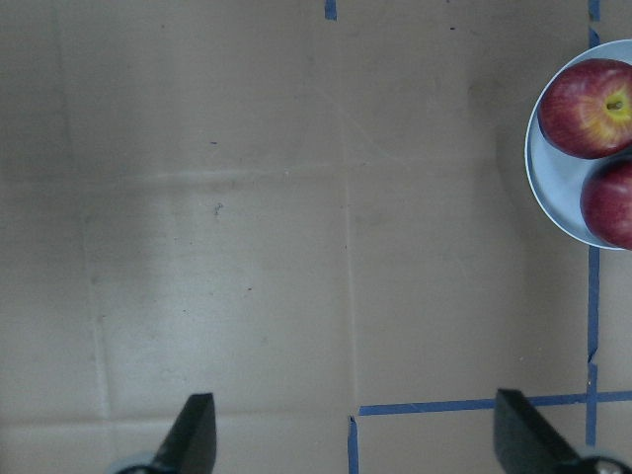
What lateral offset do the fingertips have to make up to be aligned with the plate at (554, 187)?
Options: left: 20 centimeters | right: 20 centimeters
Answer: right: 20 centimeters
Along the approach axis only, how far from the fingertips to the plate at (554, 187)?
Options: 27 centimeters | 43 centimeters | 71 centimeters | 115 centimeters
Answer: 27 centimeters
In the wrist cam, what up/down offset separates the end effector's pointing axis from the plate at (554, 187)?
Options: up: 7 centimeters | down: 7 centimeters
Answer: up: 7 centimeters
